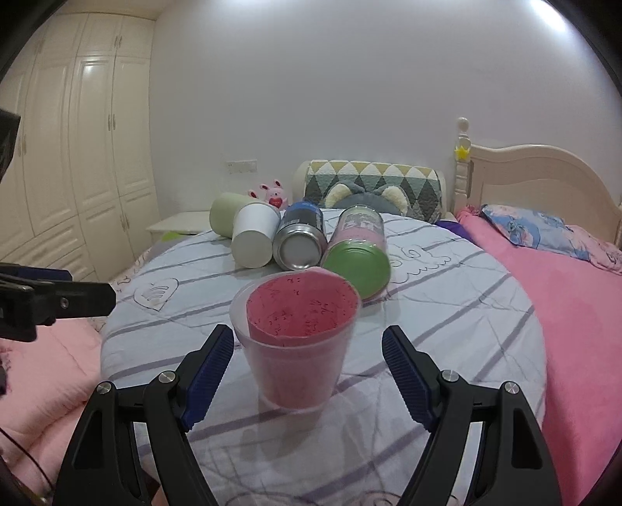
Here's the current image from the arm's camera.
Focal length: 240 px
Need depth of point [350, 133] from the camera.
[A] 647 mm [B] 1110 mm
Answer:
[B]
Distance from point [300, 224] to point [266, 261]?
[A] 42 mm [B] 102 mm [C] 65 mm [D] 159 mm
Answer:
[C]
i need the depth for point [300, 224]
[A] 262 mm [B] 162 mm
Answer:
[A]
